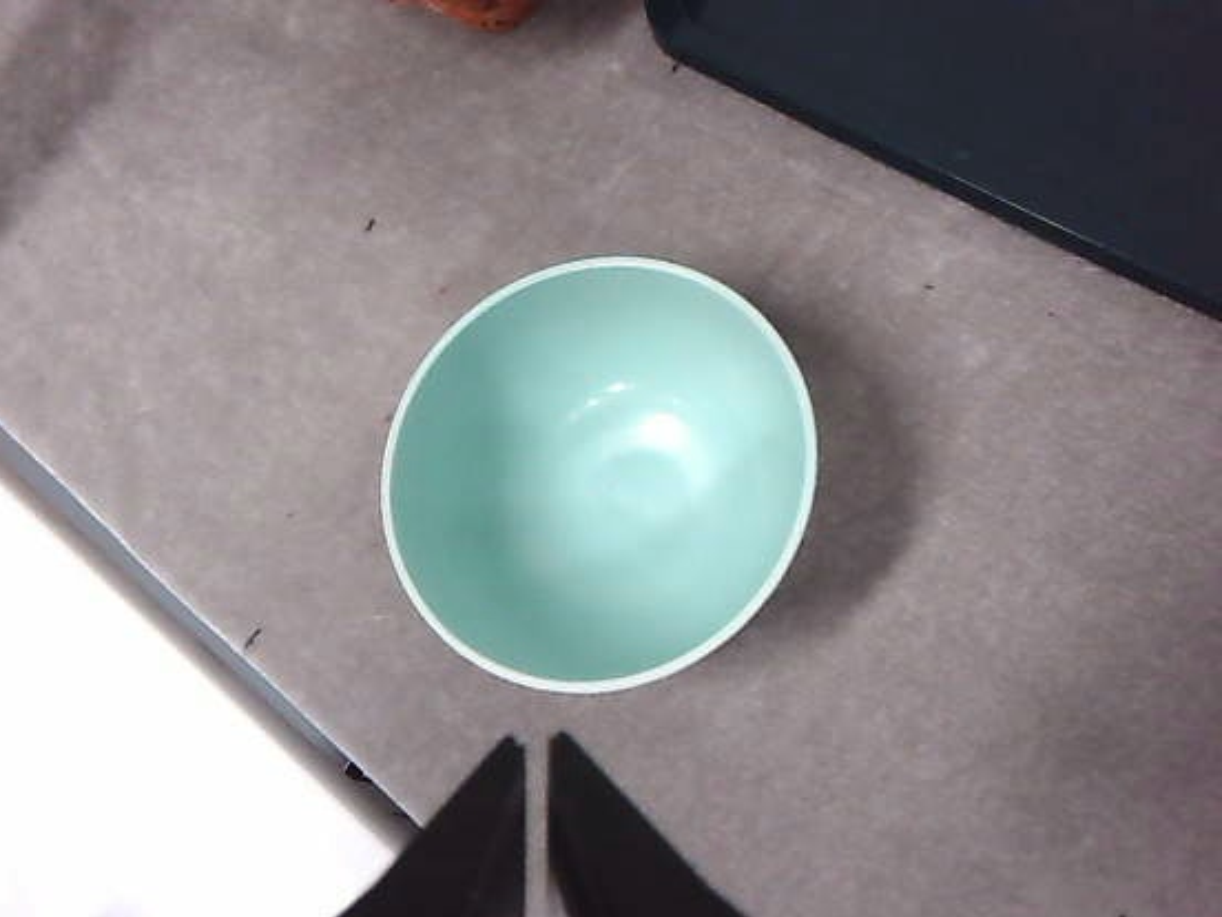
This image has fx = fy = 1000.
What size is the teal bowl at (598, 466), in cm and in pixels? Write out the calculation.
Physical span ≈ 12.1 cm
Edges: (598, 260), (598, 689)
Apparent span = 689 − 260 = 429 px
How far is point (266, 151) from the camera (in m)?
0.400
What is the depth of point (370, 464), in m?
0.354
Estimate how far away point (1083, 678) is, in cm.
26.6
